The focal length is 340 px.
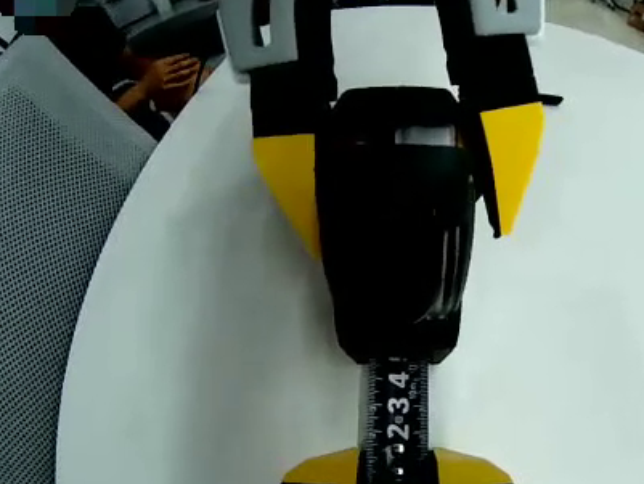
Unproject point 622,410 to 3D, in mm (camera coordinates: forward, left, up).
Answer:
(90, -128, -71)

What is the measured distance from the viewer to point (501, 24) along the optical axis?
73 millimetres

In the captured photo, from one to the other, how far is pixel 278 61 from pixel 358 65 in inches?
8.26

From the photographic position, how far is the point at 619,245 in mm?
134

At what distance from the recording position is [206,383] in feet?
0.470

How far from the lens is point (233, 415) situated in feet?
0.435

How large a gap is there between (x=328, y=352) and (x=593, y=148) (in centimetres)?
22.0

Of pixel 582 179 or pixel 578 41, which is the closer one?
pixel 582 179

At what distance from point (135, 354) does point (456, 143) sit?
0.593 ft

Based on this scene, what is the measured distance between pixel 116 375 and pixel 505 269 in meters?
0.214

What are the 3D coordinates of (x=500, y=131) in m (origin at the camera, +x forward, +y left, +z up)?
(0.087, -0.051, 0.035)

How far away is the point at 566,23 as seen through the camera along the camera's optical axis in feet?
5.460

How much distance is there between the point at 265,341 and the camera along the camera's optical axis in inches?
5.84

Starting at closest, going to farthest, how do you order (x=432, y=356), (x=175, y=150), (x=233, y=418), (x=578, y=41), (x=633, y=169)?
1. (x=432, y=356)
2. (x=233, y=418)
3. (x=633, y=169)
4. (x=175, y=150)
5. (x=578, y=41)

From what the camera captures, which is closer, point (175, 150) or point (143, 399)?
point (143, 399)

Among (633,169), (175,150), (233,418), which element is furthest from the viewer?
(175,150)

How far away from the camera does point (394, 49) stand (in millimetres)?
283

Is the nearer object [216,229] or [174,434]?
[174,434]

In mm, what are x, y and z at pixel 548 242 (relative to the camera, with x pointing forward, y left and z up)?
(144, -113, 3)

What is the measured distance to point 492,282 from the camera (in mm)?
140

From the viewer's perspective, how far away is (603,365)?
104 mm

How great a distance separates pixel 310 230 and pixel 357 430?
3.10 inches

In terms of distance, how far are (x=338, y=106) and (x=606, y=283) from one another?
15.0 cm
